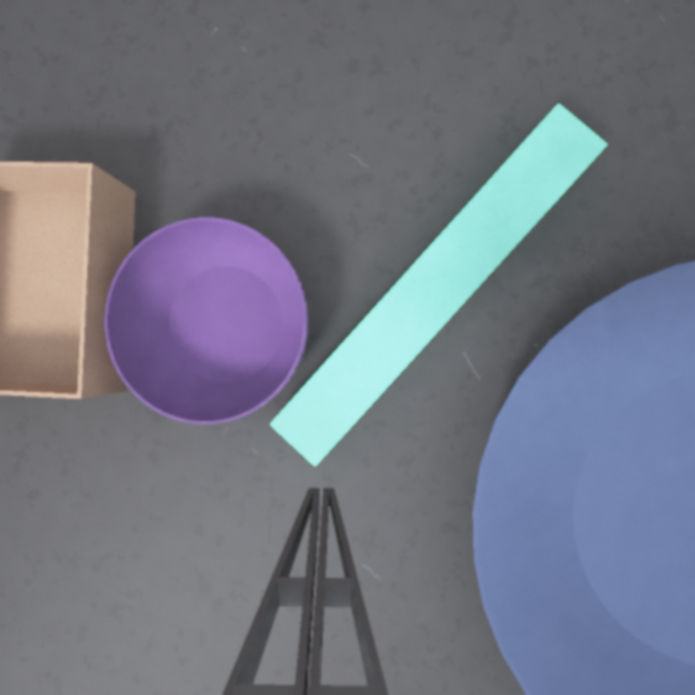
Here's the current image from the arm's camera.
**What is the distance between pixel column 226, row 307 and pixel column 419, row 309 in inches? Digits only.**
4.0

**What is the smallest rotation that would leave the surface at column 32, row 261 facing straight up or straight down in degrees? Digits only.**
0

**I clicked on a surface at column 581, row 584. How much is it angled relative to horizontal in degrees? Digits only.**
17

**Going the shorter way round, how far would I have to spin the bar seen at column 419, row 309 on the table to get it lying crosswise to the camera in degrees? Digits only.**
48

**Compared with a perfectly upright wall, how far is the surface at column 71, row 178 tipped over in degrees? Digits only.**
0

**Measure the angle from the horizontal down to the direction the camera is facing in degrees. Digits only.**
86

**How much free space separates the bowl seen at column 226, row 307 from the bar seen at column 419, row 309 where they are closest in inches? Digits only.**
0.3

